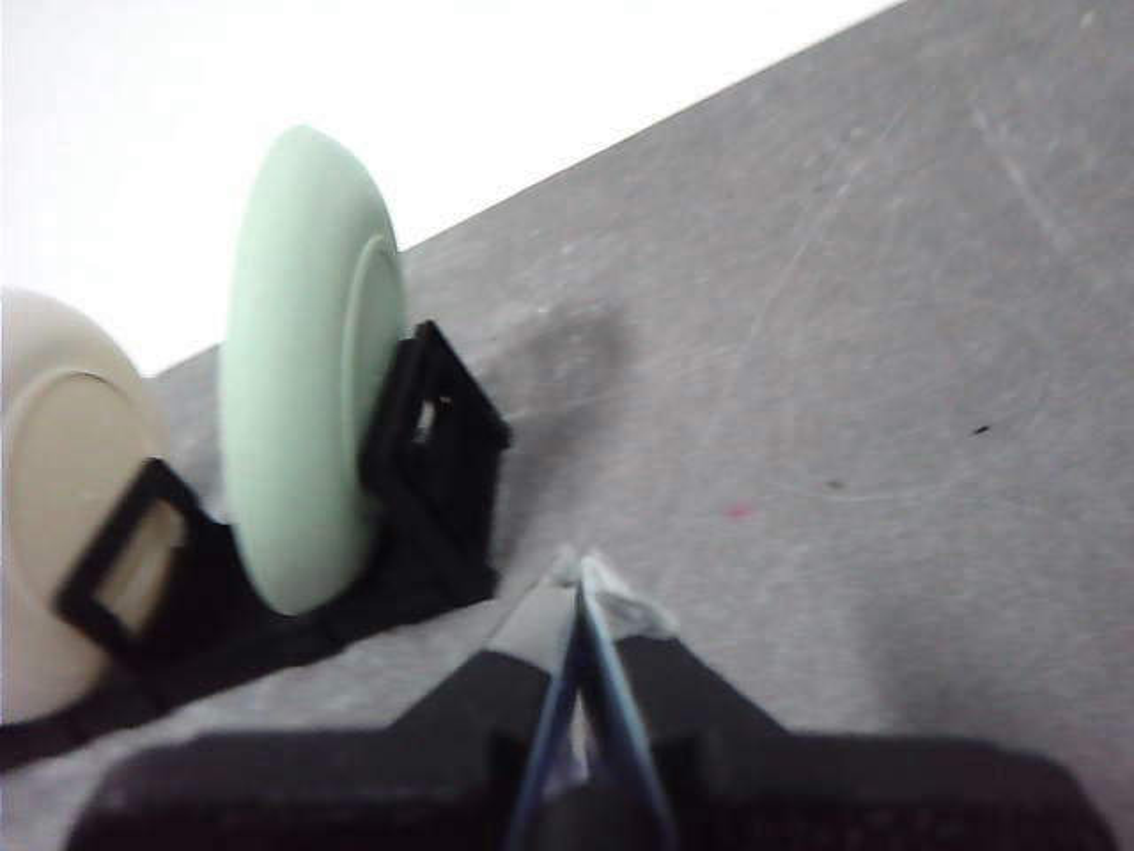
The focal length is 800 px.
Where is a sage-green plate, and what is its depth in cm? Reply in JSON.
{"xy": [316, 311], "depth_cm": 24.8}
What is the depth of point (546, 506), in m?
0.364
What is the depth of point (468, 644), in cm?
31.9
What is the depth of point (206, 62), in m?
0.701
